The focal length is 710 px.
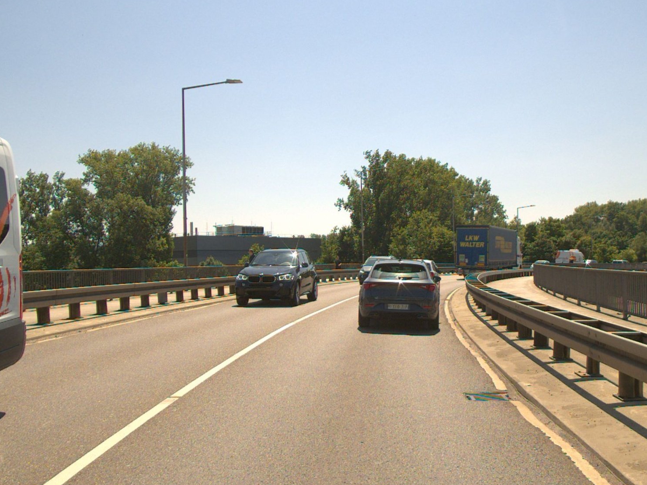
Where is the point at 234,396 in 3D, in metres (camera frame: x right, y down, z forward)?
(-0.96, 1.57, 7.58)

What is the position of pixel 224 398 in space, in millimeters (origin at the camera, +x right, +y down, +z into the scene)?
(-1039, 1565, 7481)

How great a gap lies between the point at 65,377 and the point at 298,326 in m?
7.39

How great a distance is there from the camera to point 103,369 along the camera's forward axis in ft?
30.4

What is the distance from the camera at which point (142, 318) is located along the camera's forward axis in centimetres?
1702

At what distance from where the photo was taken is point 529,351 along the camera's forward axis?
10437 millimetres

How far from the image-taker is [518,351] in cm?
1070

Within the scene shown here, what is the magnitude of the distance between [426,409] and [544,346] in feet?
13.8

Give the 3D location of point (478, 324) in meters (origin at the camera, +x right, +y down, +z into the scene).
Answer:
(3.40, 1.73, 15.44)

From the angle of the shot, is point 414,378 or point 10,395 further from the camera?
point 414,378

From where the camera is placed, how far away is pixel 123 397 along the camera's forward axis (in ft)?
24.5

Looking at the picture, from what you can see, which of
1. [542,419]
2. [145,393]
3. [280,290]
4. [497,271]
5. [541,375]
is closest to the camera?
[542,419]

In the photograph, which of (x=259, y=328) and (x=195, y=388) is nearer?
(x=195, y=388)

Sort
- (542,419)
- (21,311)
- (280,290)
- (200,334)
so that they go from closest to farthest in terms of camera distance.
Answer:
(542,419) < (21,311) < (200,334) < (280,290)

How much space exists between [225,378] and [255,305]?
14397 millimetres

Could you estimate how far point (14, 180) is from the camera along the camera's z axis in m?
6.59

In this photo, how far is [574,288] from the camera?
20.4m

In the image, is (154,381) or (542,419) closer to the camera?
(542,419)

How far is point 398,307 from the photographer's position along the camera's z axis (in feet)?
46.0

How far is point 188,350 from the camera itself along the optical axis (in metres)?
11.3

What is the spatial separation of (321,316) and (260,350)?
734 centimetres

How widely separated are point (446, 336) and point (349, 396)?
6535 millimetres

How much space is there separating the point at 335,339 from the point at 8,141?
7409 millimetres
